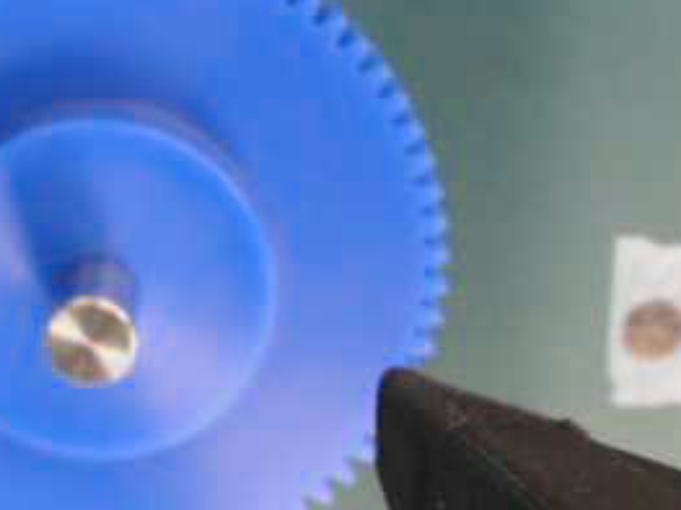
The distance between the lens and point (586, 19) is 29.0cm.
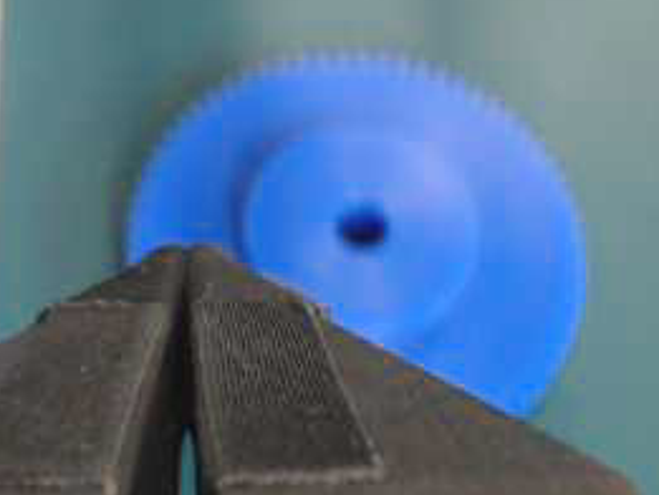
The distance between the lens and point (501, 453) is 10.2cm.
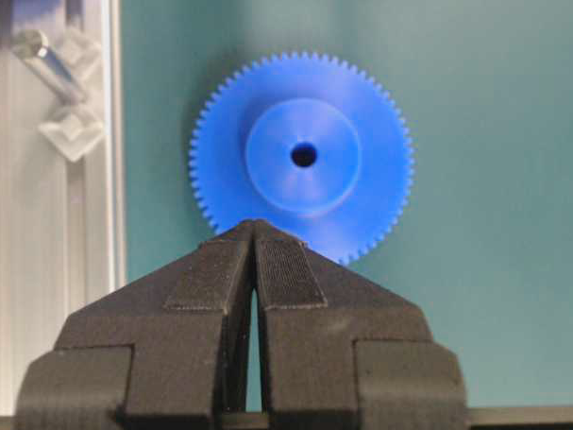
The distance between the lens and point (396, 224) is 28.8cm.
